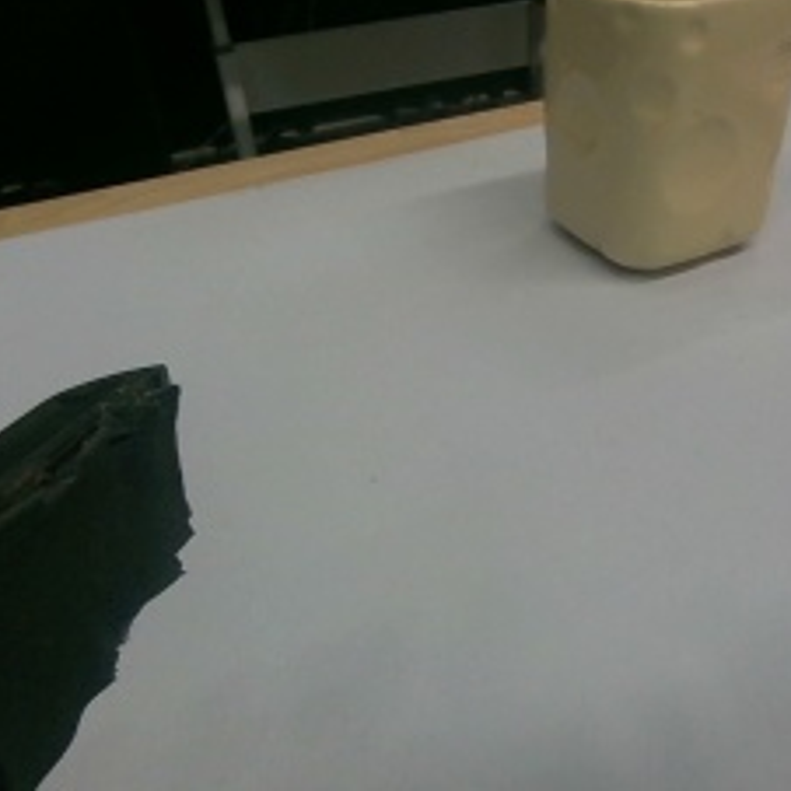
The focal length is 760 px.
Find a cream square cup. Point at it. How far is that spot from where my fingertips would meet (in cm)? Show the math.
Where the fingertips would meet: pixel (547, 422), depth ≈ 11.4 cm
Cream square cup: pixel (670, 29), depth ≈ 26.5 cm
Forward = object depth - fingertip depth = 26.5 - 11.4 = 15.1 cm
Right of the fingertips ≈ 5.6 cm
Down from the fingertips ≈ -12.7 cm
Straight-line distance = √(forward² + right² + down²) = √(15.1² + 5.6² + (-12.7)²) = 20.5 cm
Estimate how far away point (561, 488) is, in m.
0.233
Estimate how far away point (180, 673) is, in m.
0.187
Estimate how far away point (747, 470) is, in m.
0.236
